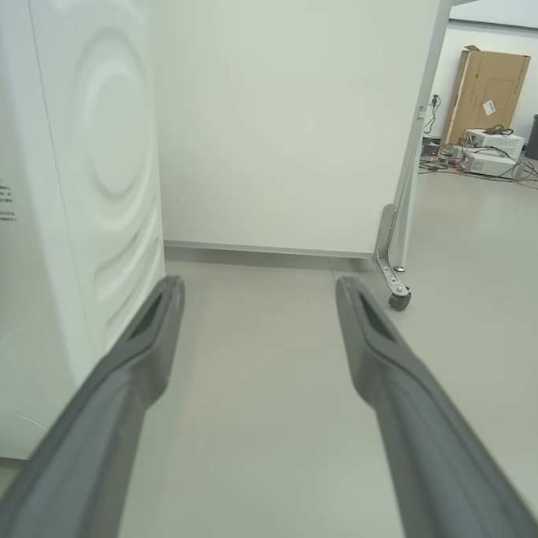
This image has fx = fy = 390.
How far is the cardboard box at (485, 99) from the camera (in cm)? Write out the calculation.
True span ≈ 46.6 cm
Endpoints: (453, 91), (515, 107)
Apparent span = √((515 − 453)² + (107 − 91)²) = 64 px
Depth = focal length × true span / apparent span = 390 × 46.6 / 64 = 284.0 cm
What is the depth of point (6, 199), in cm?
37.0
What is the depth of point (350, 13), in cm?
82.0
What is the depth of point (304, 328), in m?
0.942
